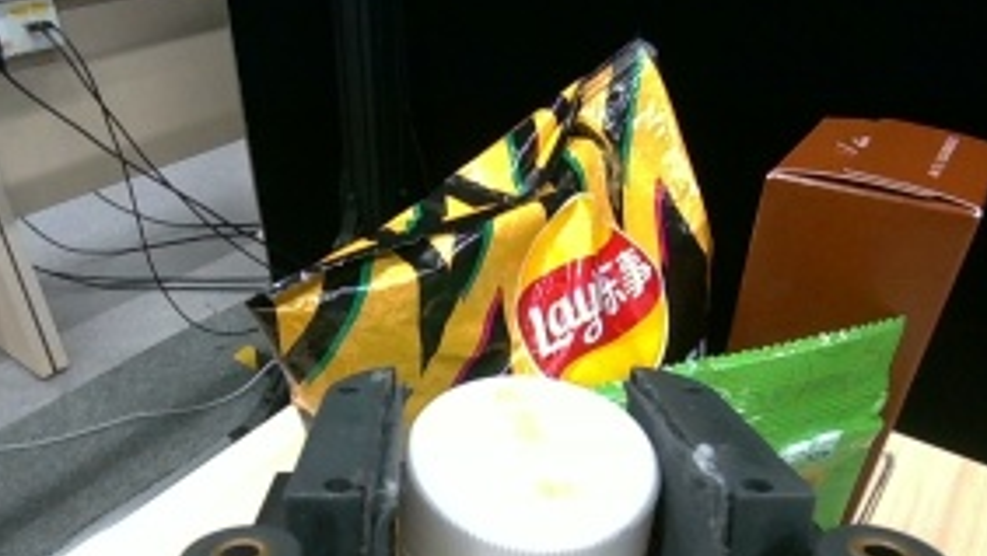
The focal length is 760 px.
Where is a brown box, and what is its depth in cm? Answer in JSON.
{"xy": [876, 190], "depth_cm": 18.6}
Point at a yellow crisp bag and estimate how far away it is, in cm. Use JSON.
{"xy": [537, 274], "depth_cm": 20.2}
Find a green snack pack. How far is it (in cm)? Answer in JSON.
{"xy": [803, 386], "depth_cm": 19.2}
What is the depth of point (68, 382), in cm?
151.3
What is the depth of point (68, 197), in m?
1.386
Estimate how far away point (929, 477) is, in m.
0.377
